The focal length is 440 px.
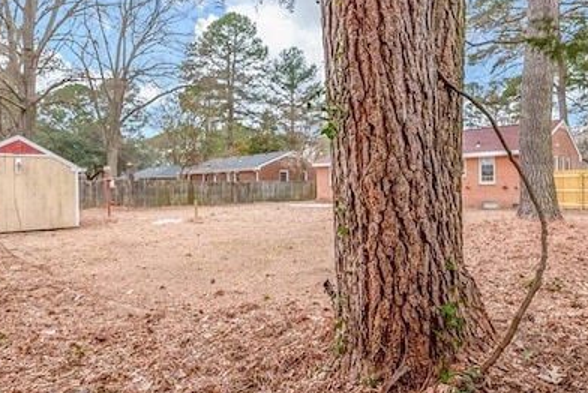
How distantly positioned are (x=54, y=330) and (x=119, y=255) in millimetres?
3993

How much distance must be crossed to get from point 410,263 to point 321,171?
21.4 meters

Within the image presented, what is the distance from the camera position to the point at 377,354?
1.83 m

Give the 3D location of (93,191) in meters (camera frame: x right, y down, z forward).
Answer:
(-7.93, -0.25, 19.29)

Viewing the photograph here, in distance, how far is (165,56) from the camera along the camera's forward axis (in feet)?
62.7

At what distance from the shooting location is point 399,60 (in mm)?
1700

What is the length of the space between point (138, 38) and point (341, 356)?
19.8 metres

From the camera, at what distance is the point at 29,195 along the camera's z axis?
37.5 ft

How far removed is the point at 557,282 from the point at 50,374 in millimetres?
3677

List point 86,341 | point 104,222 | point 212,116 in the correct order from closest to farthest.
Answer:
point 86,341 < point 104,222 < point 212,116

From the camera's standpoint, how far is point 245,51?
27756 mm

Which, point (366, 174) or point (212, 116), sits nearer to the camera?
point (366, 174)

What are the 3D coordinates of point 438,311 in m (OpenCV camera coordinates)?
(0.62, 0.48, 1.79)

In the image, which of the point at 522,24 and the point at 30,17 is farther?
the point at 30,17

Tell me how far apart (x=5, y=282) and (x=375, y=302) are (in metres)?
5.18

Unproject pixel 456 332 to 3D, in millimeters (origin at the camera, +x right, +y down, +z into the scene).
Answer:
(706, 584, 1812)

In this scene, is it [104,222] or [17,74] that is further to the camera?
[17,74]

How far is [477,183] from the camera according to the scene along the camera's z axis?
16041 mm

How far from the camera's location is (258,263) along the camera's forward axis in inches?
249

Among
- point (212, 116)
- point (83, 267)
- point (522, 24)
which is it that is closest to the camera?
point (83, 267)

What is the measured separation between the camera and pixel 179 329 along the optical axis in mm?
3380

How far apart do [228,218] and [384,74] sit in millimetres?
12599

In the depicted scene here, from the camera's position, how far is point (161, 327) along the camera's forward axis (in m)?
3.49
